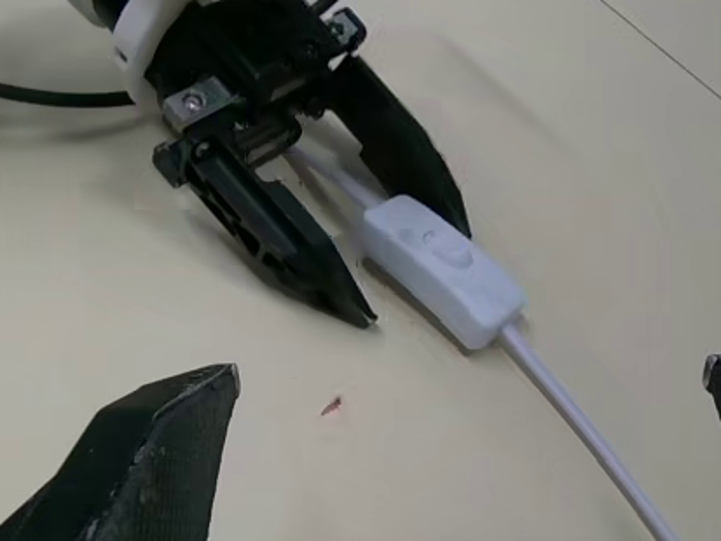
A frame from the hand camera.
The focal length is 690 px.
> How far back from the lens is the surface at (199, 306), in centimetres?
22.1 centimetres
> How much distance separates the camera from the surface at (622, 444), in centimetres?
19.7 centimetres
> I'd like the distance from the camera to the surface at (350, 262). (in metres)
0.238 metres
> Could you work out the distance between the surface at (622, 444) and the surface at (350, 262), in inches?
4.2 inches
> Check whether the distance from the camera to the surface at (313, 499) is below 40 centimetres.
yes
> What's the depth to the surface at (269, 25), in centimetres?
22.5 centimetres
